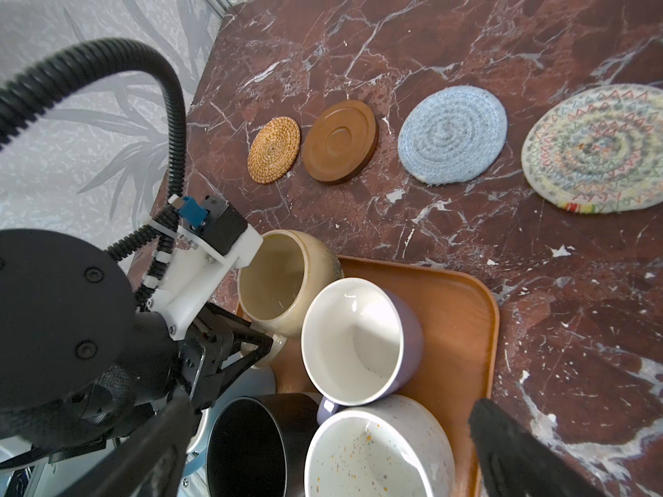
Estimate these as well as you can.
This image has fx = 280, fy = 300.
* **true distance pixel <318, 440> to pixel <627, 195>:** 0.287 m
* **pixel <627, 195> range from camera:** 0.216 m
* **foreground pick, pixel <318, 440> vs pixel <465, 142>:** pixel <318, 440>
